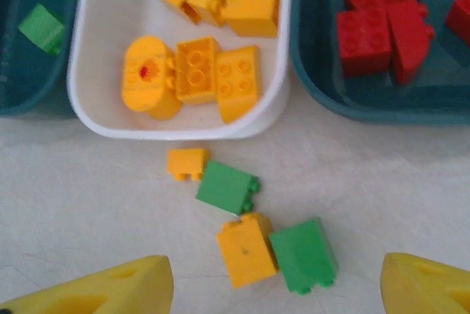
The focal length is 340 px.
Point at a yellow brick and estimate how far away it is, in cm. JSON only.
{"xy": [244, 243], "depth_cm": 22.6}
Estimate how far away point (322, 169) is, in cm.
25.1
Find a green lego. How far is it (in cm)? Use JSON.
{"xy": [302, 247], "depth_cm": 21.5}
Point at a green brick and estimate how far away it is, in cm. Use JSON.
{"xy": [42, 27], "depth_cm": 30.9}
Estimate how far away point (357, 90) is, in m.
0.250
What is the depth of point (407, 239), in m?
0.228
